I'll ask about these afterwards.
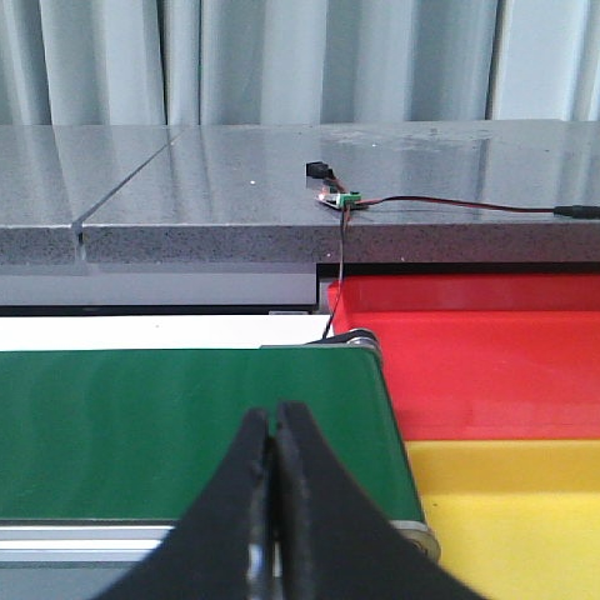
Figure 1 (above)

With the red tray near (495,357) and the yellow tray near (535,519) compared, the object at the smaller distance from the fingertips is the yellow tray.
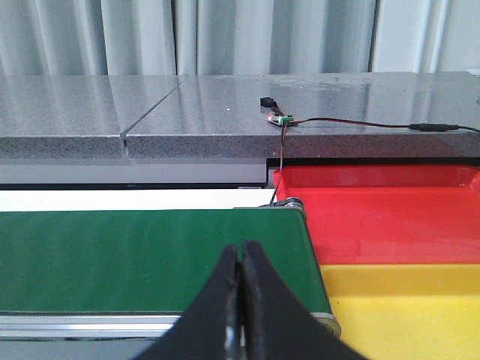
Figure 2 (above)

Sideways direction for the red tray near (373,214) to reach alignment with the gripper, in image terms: left.
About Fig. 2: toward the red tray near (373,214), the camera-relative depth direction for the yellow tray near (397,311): farther
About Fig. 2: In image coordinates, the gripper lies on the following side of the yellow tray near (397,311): left.
